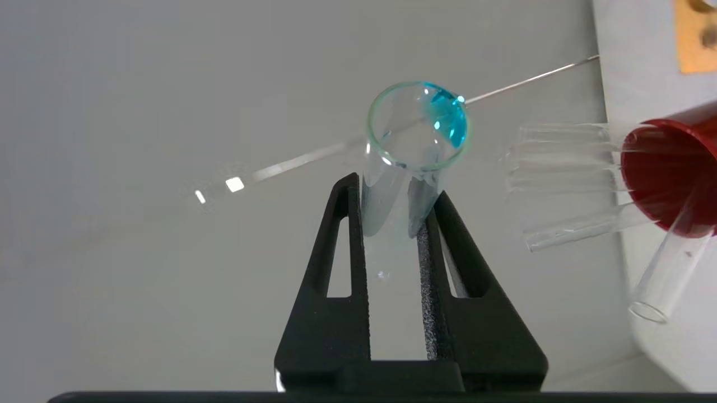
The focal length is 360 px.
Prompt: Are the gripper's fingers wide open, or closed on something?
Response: Closed on something

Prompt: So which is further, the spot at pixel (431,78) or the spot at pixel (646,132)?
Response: The spot at pixel (431,78)

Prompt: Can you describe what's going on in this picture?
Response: A black gripper is holding a clear tube with a bit of bright blue at its rim, above a plain grey surface. To the right, several more clear tubes stick out of a red container, and part of a tan or orange object shows in the top corner.

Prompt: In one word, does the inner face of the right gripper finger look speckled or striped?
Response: Speckled

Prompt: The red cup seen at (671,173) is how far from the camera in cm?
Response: 26.0 centimetres

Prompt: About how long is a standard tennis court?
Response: A standard tennis court is about 23.8 metres (78 feet) long.

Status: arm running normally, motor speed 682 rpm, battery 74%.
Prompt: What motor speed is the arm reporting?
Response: 682 rpm

